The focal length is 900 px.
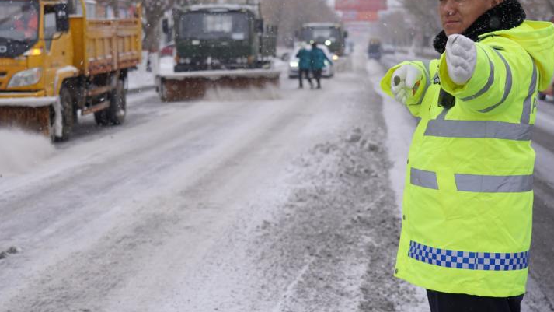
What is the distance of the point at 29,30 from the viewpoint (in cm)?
1339

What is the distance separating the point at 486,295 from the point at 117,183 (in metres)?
7.71

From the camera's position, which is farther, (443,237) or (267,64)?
(267,64)

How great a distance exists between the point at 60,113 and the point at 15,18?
1.72 metres

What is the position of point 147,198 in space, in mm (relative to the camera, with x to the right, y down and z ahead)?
(-1288, 424, 8955)

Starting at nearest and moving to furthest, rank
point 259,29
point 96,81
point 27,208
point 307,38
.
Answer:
1. point 27,208
2. point 96,81
3. point 259,29
4. point 307,38

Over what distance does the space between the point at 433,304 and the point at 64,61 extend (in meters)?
12.1

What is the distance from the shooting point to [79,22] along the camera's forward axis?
14.8m

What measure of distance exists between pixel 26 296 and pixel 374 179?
17.6 feet

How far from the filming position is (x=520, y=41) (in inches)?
99.2

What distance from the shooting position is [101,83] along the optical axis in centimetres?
1630

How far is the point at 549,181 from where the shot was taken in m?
10.6

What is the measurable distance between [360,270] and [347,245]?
77 cm

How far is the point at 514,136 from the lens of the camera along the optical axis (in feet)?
8.37

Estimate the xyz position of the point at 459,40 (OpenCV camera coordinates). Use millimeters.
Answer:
(455, -289, 2261)

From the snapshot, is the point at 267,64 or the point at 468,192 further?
the point at 267,64

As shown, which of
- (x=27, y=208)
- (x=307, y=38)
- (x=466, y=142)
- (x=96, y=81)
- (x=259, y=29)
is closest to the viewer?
(x=466, y=142)

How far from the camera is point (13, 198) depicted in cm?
894

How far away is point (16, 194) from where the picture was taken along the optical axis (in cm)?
912

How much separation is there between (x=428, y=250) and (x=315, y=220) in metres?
5.22

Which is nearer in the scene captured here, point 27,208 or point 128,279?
point 128,279

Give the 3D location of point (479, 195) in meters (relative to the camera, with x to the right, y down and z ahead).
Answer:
(0.56, 0.11, 2.55)

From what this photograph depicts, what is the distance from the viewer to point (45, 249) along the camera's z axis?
6731mm
